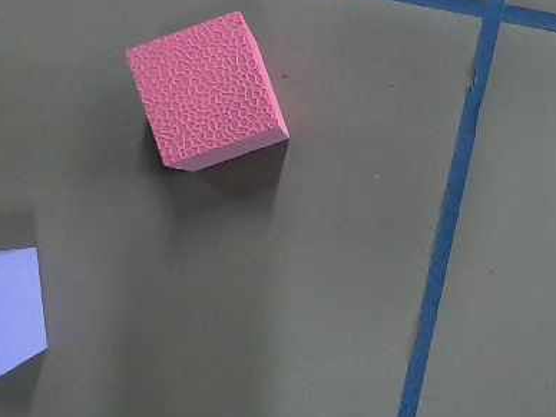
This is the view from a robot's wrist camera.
So how far away from us is the spot at (53, 92) in this picture (mm)?
~395 millimeters

Give the depth of the spot at (168, 221) relative to the camera. Answer in mm.
~392 millimeters

the camera and the spot at (26, 10) more than 300 millimeters apart?
Yep

